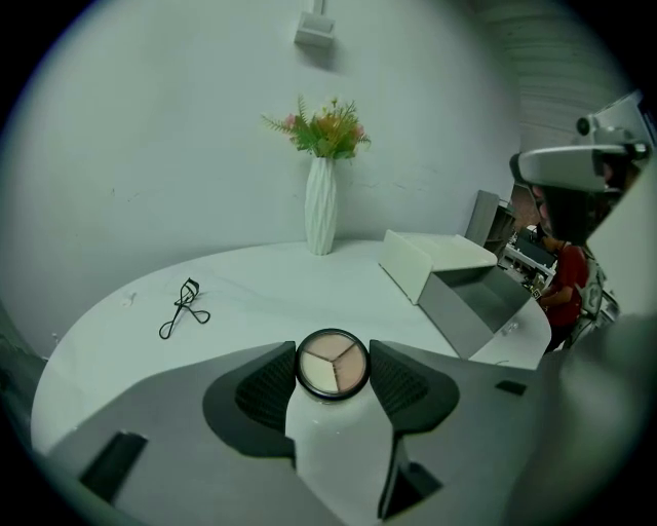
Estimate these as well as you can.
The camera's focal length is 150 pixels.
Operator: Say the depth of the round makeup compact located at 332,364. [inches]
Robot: 3.2 in
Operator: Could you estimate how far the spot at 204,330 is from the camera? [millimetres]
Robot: 171 mm
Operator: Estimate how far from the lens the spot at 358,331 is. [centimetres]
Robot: 19.9 cm
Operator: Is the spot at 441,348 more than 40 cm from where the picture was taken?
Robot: no
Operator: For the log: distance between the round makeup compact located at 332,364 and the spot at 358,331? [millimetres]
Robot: 126 mm
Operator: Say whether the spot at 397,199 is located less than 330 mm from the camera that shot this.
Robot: no
